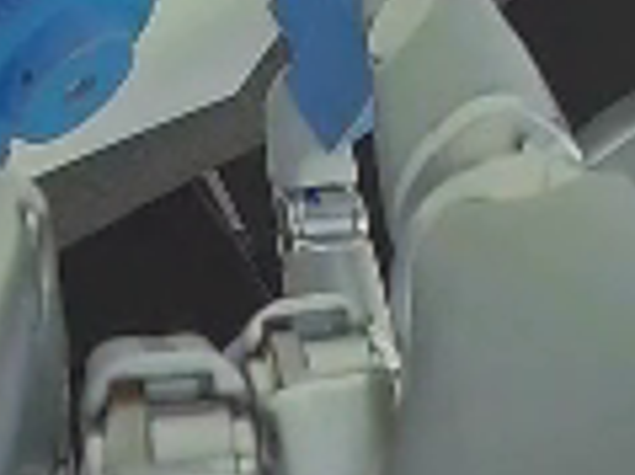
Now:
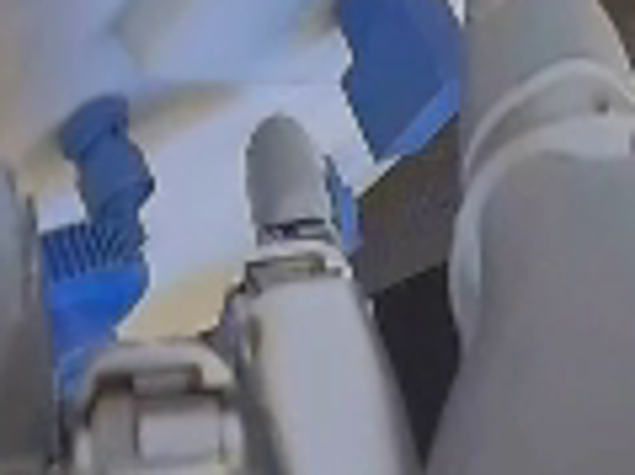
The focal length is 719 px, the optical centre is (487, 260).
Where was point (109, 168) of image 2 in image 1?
out of view
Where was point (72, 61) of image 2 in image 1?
out of view
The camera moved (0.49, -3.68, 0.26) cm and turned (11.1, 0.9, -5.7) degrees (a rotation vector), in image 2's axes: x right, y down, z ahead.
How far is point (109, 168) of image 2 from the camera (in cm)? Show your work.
In image 1: out of view, so can't triangulate
Estimated depth ~ 11.8 cm
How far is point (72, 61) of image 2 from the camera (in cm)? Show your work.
In image 1: out of view, so can't triangulate
Estimated depth ~ 10.4 cm
